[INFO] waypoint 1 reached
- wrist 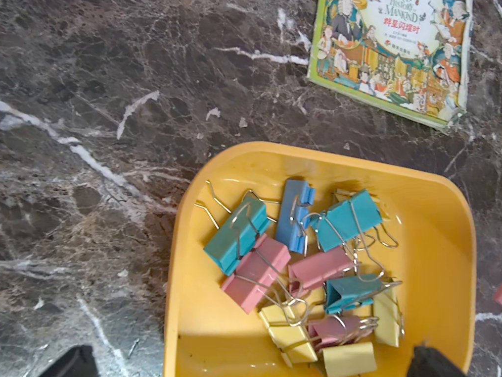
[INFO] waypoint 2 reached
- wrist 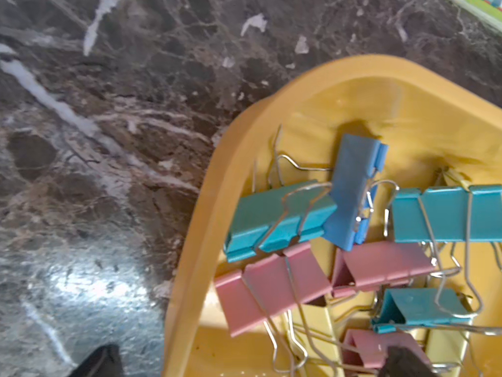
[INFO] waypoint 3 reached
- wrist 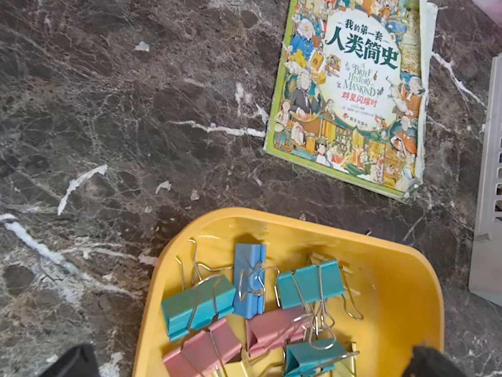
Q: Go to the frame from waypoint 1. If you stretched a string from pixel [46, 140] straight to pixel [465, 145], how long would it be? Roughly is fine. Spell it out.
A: Four hundred three millimetres.
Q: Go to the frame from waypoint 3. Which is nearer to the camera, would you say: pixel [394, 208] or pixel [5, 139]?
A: Pixel [5, 139].
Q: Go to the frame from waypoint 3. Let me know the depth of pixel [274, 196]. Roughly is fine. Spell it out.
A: Two hundred ninety-three millimetres.
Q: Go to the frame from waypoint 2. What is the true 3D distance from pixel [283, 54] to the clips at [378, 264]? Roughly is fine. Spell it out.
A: One hundred nine millimetres.
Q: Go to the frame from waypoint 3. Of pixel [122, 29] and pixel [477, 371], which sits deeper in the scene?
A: Pixel [477, 371].
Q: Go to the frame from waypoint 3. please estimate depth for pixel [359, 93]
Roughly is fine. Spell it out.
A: Three hundred forty millimetres.
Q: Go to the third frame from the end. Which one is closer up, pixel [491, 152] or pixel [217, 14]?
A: Pixel [217, 14].
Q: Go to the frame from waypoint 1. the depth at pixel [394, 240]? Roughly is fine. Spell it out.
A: Three hundred three millimetres.
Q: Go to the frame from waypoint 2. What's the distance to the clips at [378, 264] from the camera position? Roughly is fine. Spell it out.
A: One hundred seventy-three millimetres.
